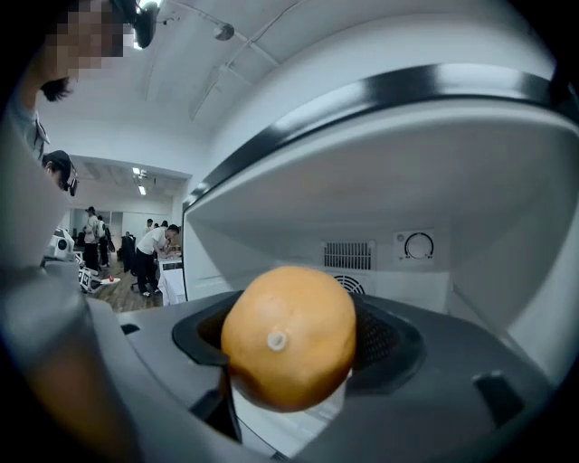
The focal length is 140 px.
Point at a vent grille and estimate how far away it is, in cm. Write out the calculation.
Pixel: (340, 254)
Endpoints: (348, 241), (348, 269)
Size in the image = 269 - 241 = 28 px
Real size ≈ 5.0 cm
Depth = focal length * real size / size in the image = 140 * 5.0 / 28 = 25.0 cm
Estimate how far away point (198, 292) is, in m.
0.194
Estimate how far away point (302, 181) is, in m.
0.075
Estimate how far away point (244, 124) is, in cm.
128.4
